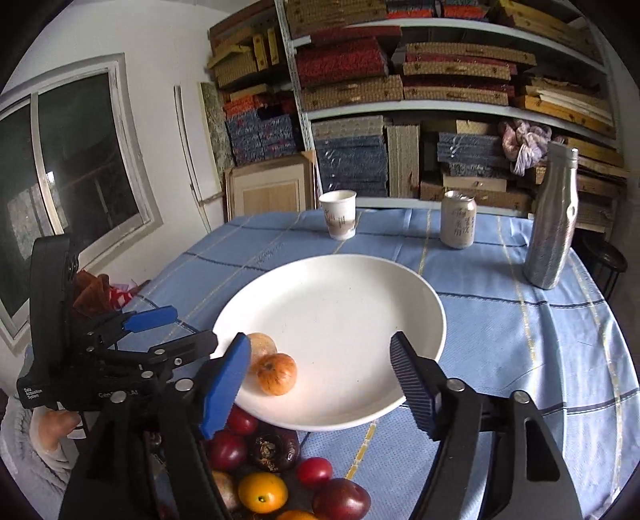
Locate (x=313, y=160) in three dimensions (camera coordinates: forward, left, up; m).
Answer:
(1.223, 0.048, 0.599)

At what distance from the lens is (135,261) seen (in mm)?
1053

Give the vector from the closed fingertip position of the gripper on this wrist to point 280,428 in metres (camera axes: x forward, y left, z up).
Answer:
(0.041, 0.035, -0.091)

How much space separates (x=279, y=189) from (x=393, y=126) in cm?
72.6

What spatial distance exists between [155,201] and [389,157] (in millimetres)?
1314

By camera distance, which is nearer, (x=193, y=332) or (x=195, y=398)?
(x=195, y=398)

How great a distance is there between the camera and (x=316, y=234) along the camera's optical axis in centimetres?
52.4

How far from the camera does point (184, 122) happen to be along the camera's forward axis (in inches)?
44.21

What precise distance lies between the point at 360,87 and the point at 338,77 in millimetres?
121

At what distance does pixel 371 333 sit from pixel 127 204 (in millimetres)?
1461

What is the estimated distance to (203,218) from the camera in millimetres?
1447

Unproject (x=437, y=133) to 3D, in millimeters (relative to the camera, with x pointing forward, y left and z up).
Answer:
(1026, -597, 721)

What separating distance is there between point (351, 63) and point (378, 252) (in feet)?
3.312

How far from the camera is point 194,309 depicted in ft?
1.202

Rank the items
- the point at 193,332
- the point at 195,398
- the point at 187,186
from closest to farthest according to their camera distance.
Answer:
1. the point at 195,398
2. the point at 193,332
3. the point at 187,186

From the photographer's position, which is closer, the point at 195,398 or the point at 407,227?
the point at 195,398

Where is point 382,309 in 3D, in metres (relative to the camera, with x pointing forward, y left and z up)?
(0.295, -0.074, -0.045)

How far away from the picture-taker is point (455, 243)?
38.0 cm

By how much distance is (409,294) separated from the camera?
0.941ft

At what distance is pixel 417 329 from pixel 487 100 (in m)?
1.187

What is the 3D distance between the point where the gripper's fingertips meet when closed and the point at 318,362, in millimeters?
131

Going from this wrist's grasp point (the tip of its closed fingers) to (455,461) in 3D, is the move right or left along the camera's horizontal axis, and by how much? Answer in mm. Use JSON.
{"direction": "right", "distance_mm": 34}

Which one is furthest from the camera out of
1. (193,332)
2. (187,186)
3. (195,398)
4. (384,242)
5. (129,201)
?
(187,186)

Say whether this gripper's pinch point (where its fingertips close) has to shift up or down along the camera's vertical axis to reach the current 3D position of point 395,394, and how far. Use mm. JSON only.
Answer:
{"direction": "down", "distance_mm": 62}

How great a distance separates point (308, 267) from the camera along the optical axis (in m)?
0.361

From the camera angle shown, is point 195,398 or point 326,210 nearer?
point 195,398

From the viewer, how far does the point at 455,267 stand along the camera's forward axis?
34.5 centimetres
